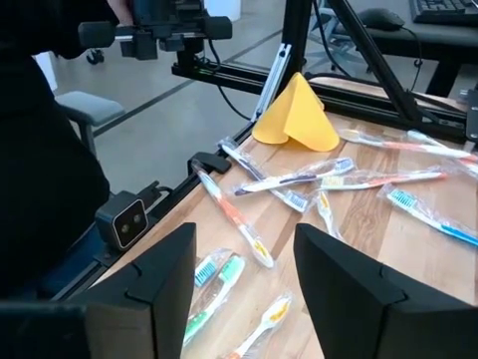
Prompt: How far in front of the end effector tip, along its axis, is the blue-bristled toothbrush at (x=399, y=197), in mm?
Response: Along the tool axis, the blue-bristled toothbrush at (x=399, y=197) sits beyond the tool tip by 279 mm.

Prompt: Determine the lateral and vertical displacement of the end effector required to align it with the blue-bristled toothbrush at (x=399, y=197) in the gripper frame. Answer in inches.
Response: In the gripper frame, pointing the fingers straight at the blue-bristled toothbrush at (x=399, y=197) calls for a shift of 8.8 in right and 4.2 in down.

